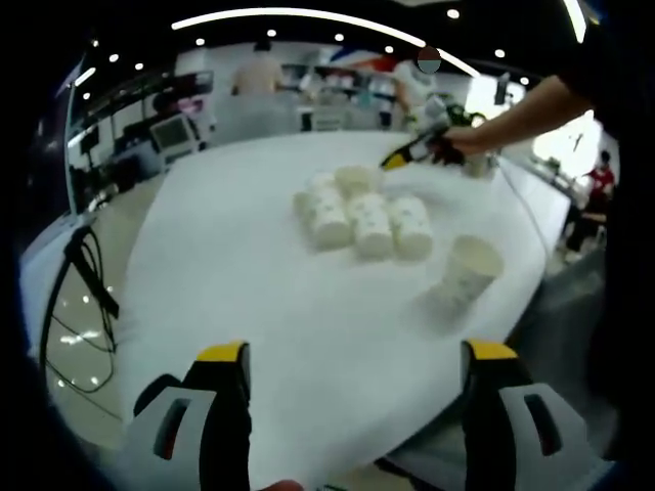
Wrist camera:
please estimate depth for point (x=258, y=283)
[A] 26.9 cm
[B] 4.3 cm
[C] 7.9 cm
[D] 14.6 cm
[A] 26.9 cm
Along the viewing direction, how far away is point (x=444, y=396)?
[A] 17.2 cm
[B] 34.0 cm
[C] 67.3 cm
[A] 17.2 cm
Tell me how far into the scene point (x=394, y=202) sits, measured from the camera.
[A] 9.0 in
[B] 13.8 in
[B] 13.8 in
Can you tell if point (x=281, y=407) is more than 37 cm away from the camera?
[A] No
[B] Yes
[A] No
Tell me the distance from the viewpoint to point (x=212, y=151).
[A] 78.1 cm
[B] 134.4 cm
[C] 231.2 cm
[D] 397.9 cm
[A] 78.1 cm
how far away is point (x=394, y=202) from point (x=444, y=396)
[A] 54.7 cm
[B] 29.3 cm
[B] 29.3 cm
